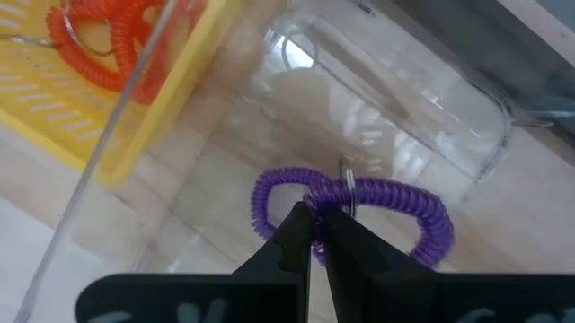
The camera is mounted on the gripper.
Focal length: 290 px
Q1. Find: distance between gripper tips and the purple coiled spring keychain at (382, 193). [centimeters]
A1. 2.5 centimeters

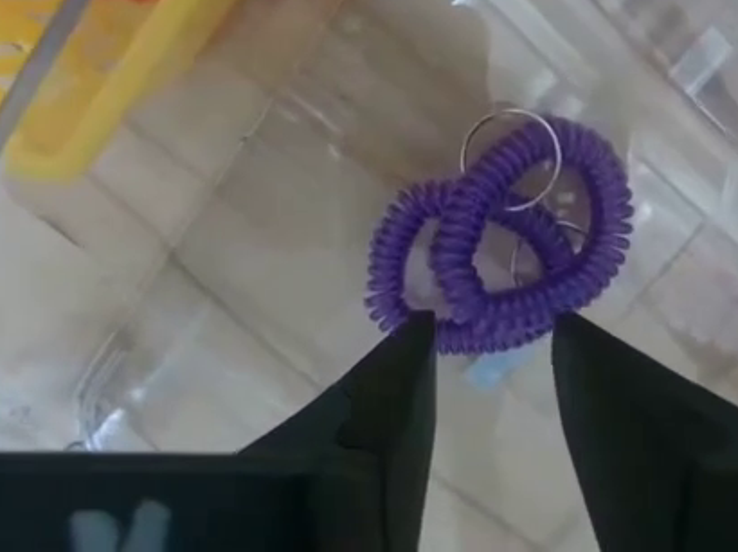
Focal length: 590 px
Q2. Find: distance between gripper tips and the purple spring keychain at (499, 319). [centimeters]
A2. 3.1 centimeters

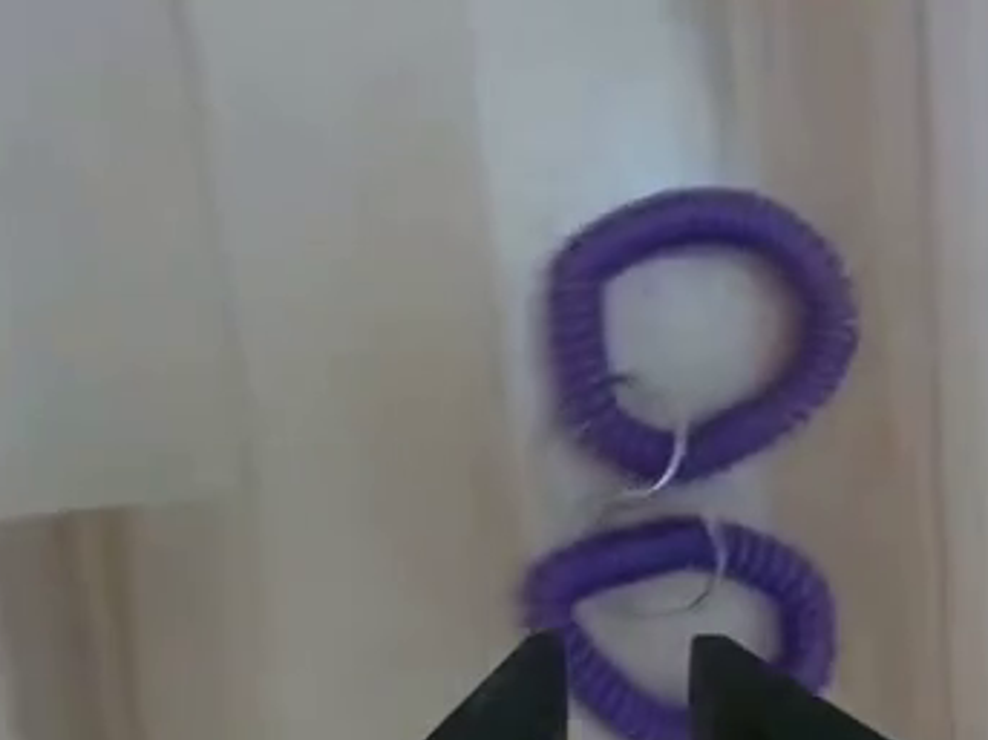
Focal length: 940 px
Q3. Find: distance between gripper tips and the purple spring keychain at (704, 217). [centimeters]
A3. 8.4 centimeters

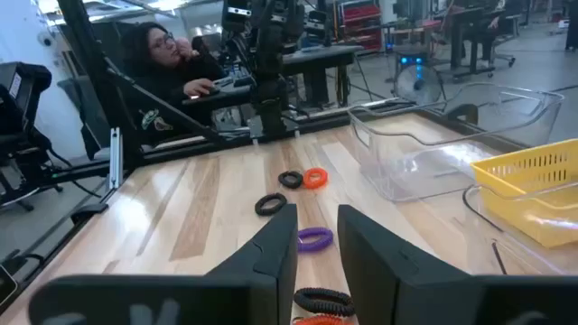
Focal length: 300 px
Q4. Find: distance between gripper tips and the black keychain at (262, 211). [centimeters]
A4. 33.3 centimeters

